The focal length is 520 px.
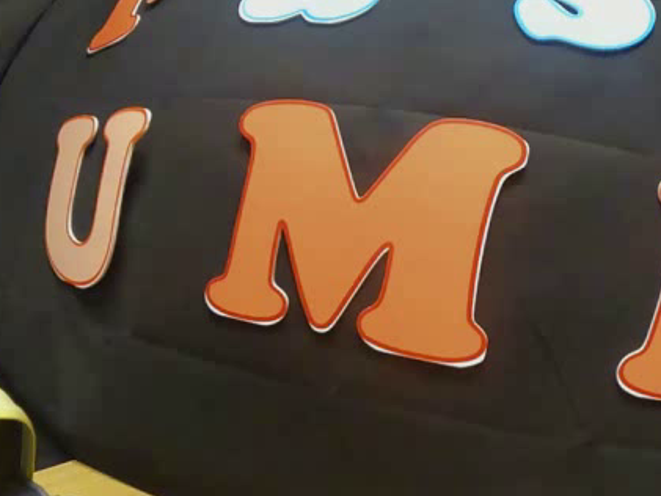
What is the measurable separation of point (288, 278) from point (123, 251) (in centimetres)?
28.9

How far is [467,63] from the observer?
1.868 ft

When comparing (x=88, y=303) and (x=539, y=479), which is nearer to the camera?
(x=539, y=479)

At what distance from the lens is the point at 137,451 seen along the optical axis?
712 mm

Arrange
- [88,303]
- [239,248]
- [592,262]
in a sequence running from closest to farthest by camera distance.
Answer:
1. [592,262]
2. [239,248]
3. [88,303]

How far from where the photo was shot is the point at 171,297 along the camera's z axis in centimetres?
67.9

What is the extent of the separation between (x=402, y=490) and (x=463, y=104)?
54.3cm

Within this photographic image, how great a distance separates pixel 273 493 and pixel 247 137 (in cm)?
54.3

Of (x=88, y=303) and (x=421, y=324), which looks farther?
(x=88, y=303)

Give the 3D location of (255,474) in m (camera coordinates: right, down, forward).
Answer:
(-0.127, 0.344, 0.638)

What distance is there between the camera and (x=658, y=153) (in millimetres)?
477

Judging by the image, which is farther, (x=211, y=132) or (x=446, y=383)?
(x=211, y=132)

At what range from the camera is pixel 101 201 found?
72.1 cm

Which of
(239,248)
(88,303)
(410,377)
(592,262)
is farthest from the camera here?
(88,303)

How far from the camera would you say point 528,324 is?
508 millimetres

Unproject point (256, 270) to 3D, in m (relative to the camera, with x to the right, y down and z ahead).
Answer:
(-0.094, 0.029, 0.629)

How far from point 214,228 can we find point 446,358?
1.166 ft

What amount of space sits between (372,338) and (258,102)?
15.19 inches

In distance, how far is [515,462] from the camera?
505 millimetres

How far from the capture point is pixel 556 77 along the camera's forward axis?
1.735 ft

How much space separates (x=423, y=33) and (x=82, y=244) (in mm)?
591

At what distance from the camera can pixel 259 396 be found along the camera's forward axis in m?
0.626

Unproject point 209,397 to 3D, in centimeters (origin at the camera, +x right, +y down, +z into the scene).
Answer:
(-17.8, 22.0, 65.6)
